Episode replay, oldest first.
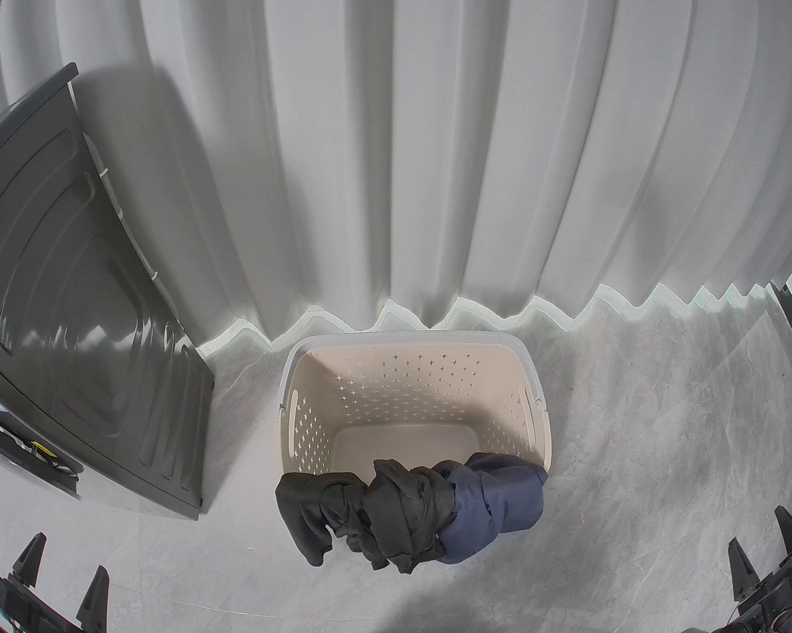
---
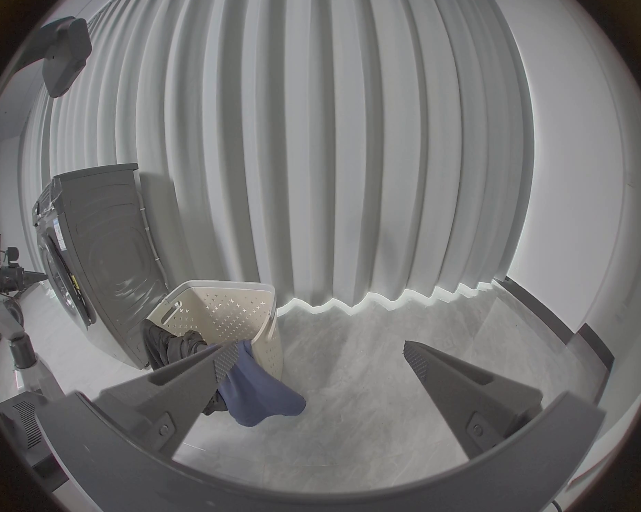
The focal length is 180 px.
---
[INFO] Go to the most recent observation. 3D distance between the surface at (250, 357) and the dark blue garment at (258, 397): 0.155 m
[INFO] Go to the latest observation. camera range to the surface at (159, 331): 0.347 m
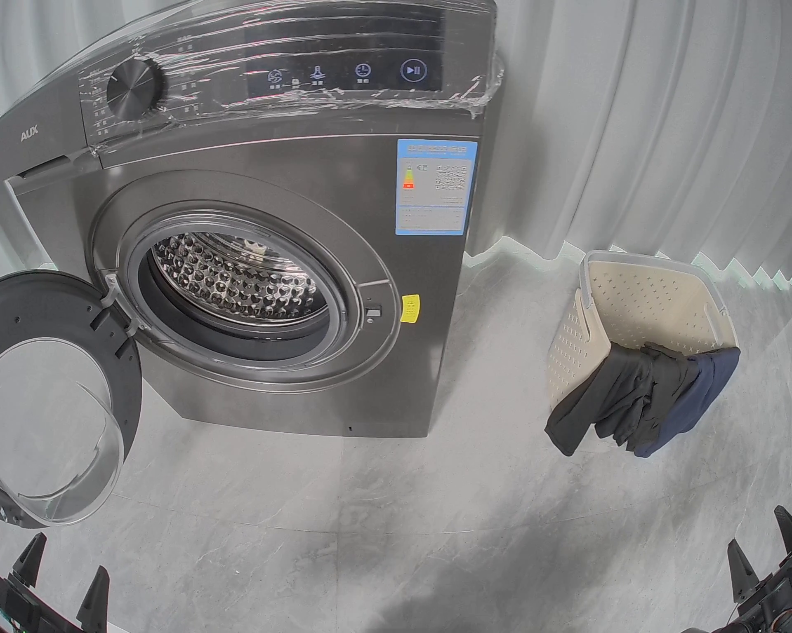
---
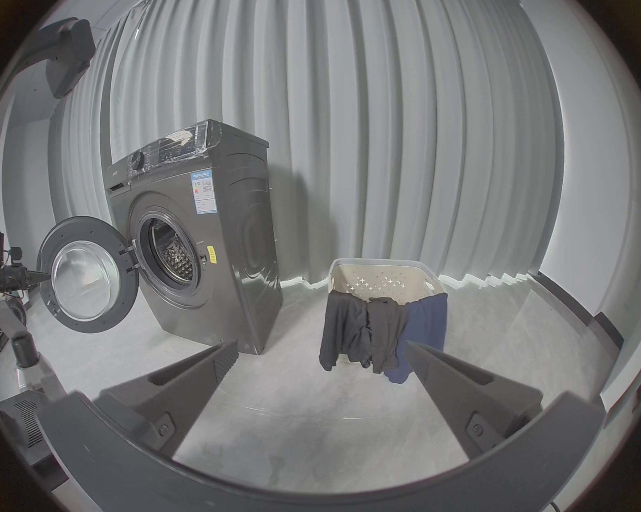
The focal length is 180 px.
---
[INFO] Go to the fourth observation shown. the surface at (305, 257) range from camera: 1.038 m
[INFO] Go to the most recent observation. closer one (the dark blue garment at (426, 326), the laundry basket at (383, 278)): the dark blue garment
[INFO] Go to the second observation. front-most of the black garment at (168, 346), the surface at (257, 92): the black garment at (168, 346)
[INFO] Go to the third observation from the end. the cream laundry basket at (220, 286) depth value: 0.573 m
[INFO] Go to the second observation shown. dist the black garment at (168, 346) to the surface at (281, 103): 0.940 m
